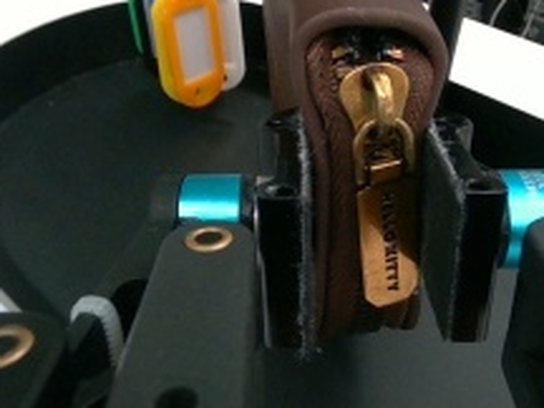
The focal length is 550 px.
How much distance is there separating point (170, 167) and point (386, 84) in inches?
5.29

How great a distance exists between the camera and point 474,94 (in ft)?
0.622

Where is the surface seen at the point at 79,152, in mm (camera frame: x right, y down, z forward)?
(-75, -21, 222)

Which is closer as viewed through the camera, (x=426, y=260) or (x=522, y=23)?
(x=426, y=260)

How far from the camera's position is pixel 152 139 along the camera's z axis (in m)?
0.226

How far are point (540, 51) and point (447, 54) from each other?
0.239 metres

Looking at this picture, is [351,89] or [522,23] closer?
[351,89]

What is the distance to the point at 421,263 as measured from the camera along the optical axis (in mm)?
103

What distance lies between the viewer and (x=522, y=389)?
7.6cm

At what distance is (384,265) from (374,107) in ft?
0.101

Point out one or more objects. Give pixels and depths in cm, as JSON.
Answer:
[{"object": "brown zip pouch", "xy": [351, 74], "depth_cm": 9.5}, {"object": "black tray", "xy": [36, 175], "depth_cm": 21.3}]

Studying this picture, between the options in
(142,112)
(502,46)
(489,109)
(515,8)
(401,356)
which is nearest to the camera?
(401,356)

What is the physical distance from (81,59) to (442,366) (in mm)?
199

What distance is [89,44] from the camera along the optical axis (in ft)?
0.815

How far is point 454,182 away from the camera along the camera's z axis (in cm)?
8.4

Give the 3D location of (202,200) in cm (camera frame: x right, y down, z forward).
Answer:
(-1.1, -0.1, 8.9)

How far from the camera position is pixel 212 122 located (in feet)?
0.762

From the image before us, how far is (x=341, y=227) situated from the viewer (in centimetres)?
10.5
